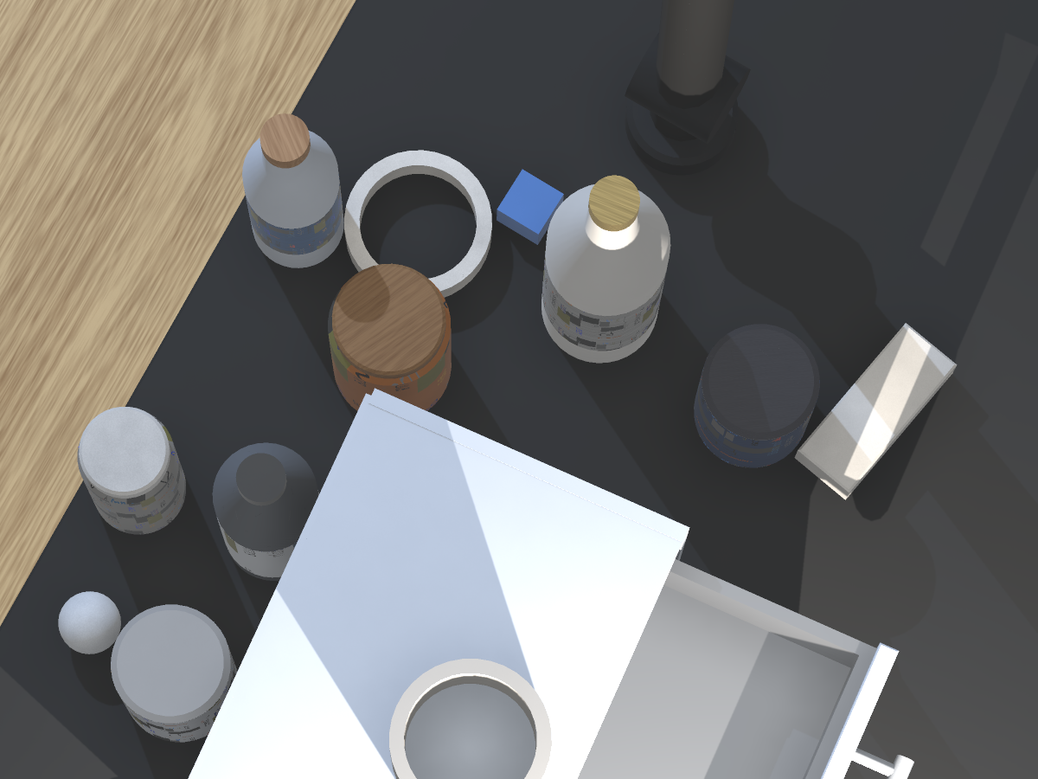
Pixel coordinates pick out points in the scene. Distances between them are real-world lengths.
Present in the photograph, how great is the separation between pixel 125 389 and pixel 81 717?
876 mm

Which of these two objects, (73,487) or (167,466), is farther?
(73,487)

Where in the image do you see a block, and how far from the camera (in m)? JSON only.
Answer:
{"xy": [875, 411], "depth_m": 2.965}

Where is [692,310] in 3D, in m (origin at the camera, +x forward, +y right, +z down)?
(3.007, 0.113, -0.052)

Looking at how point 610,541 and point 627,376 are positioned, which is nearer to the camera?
point 610,541

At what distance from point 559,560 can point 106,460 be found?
31.2 cm

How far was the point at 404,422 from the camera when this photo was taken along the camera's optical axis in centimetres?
271.7

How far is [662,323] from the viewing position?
3.005 meters

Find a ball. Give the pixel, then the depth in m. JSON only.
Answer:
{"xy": [89, 622], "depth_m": 2.924}

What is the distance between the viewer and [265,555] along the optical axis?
286.4cm

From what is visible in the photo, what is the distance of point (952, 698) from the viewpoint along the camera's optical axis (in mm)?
2962

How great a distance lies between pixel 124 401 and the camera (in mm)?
3800

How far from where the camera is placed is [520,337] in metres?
3.003

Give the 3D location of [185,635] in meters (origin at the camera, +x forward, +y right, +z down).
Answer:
(2.852, -0.206, 0.152)

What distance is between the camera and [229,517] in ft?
9.259

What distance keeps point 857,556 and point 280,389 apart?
0.388 m

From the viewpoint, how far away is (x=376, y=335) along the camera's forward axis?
2.848 m

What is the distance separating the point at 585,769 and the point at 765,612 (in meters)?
0.148
